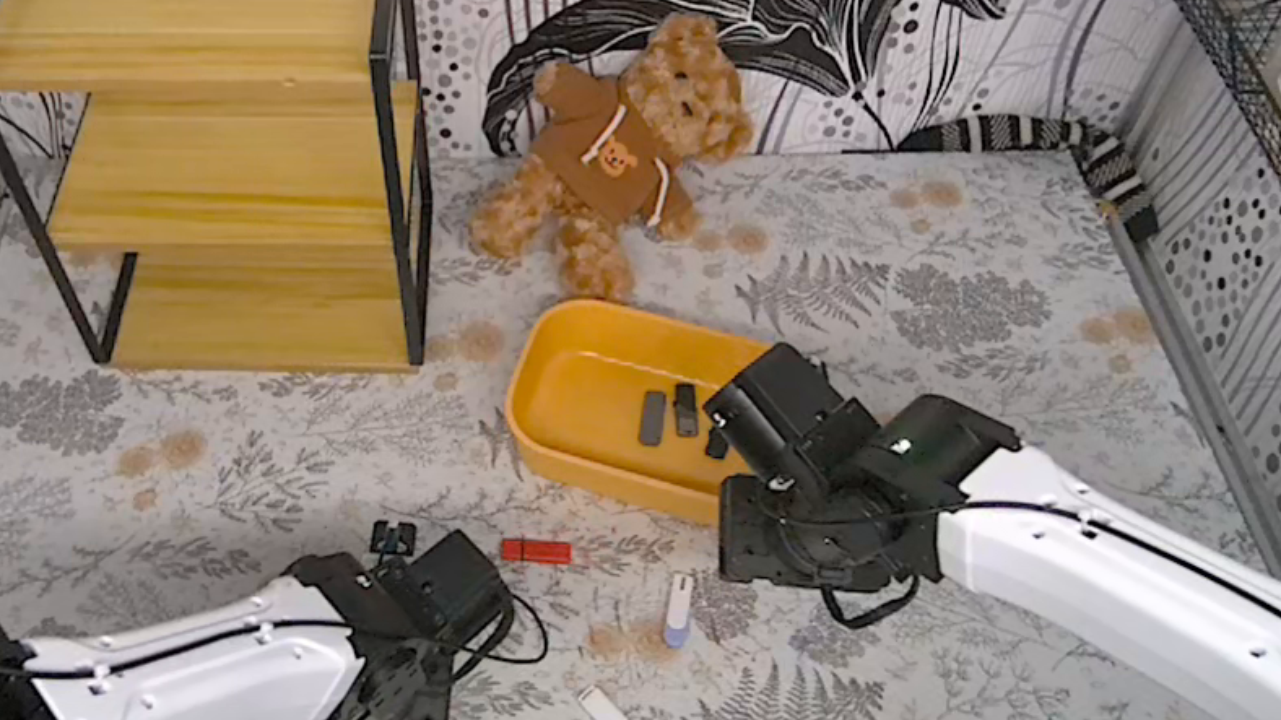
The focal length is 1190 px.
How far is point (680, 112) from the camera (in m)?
1.102
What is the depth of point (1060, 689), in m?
0.882
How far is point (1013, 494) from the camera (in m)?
0.552
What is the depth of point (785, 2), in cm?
113.3
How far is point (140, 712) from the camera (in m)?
0.492
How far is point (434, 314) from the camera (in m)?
1.121
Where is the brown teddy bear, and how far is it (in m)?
(620, 155), 1.122 m
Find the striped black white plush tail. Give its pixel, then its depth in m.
(1094, 148), 1.234 m
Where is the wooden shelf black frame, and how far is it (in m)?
(208, 124), 1.039 m
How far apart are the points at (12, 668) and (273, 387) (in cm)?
58.7
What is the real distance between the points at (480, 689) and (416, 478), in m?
0.189
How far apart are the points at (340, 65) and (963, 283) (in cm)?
65.7
